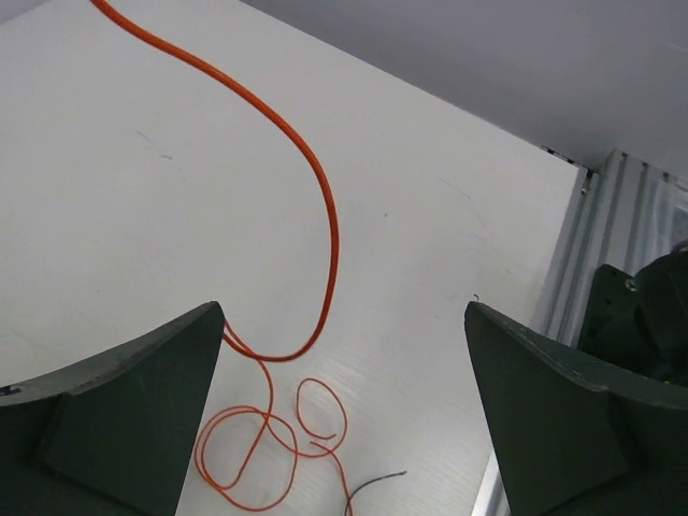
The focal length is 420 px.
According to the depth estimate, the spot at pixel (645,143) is 54 cm from the camera.
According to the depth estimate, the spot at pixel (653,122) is 52 cm from the camera.
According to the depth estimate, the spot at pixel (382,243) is 43 cm from the camera.
